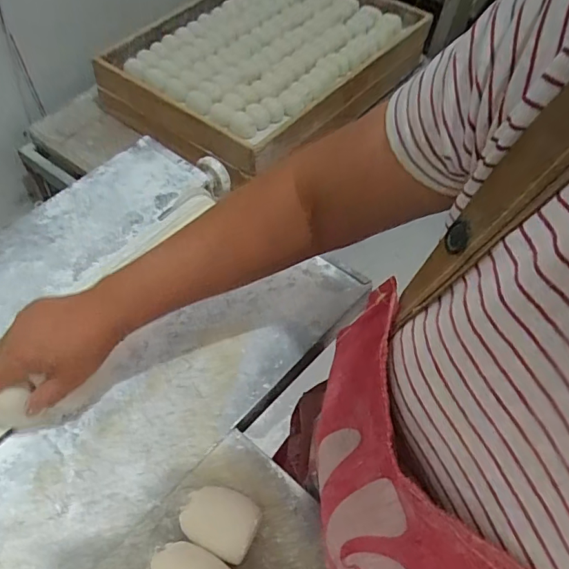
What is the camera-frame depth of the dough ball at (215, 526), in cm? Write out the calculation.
Edge pixels: (187, 500), (253, 540)
Actual size across the line of sight ~ 6.7 cm
Apparent size = sqrt((253 - 187)**2 + (540 - 500)**2) = 77 px
Focal length ~ 480 px
Depth = focal length * actual size / apparent size = 480 * 6.7 / 77 = 41.8 cm
